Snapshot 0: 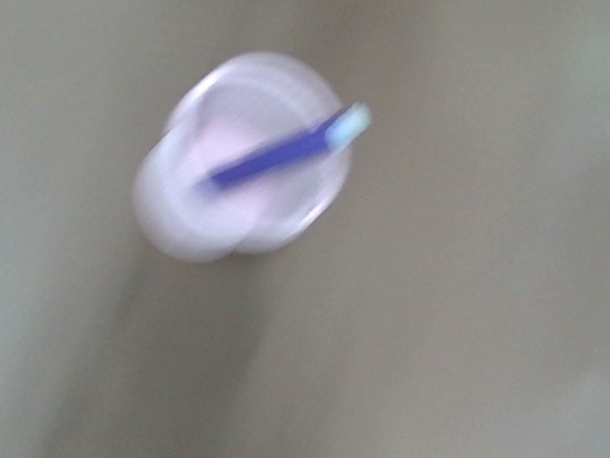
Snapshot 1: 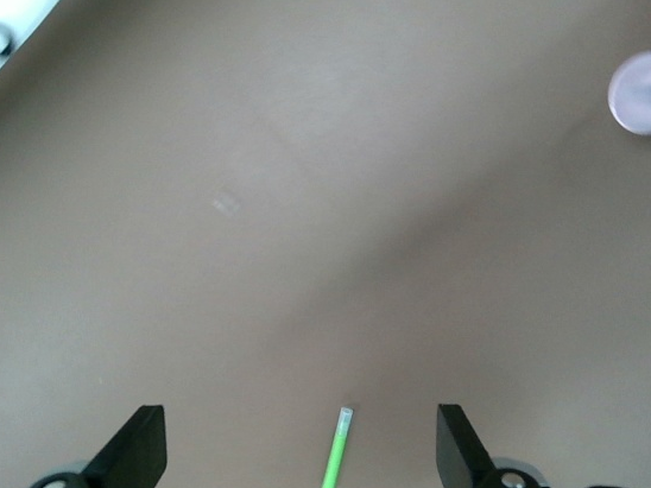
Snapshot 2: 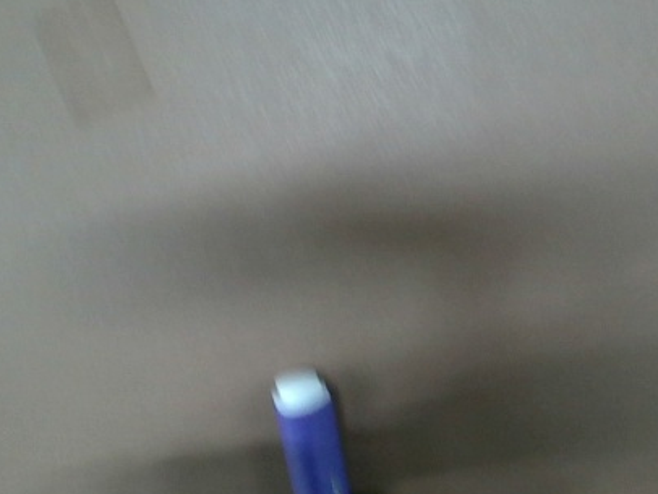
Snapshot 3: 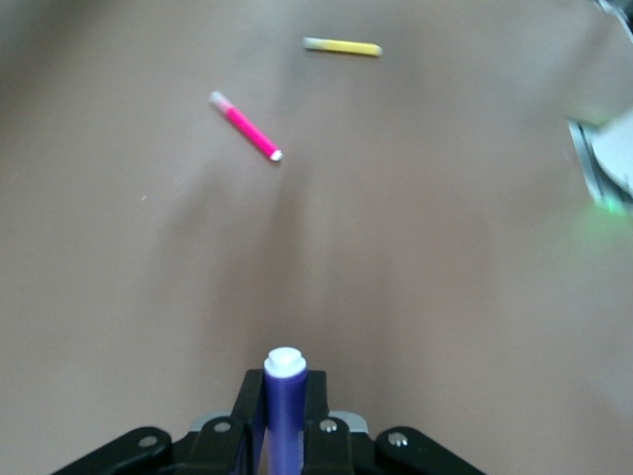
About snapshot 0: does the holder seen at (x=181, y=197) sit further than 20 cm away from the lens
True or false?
true
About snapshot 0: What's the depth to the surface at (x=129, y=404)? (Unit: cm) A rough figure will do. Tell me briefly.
Estimated at 37 cm.
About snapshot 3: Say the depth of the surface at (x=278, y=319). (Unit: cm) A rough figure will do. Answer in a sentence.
That's 39 cm.
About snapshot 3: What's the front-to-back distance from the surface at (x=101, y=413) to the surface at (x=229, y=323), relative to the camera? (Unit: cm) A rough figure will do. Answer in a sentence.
That's about 6 cm.
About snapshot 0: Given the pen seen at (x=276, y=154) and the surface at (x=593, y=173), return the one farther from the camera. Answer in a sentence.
I think the surface at (x=593, y=173).
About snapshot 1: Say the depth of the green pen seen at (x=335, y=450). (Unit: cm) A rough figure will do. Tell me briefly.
Approximately 61 cm.
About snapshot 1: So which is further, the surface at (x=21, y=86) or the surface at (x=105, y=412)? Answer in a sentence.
I think the surface at (x=105, y=412).
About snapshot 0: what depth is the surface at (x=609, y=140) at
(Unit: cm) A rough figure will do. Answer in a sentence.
The depth is 58 cm.
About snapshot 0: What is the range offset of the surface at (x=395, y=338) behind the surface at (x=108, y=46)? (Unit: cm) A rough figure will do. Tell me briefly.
by 6 cm
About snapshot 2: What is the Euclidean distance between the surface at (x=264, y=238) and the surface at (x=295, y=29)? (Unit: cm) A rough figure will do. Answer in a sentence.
The distance is about 5 cm.
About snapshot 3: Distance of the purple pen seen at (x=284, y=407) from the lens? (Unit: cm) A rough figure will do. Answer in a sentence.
I'd estimate 15 cm.
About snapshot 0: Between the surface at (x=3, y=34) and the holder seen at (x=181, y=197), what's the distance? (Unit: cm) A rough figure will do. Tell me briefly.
14 cm or so.
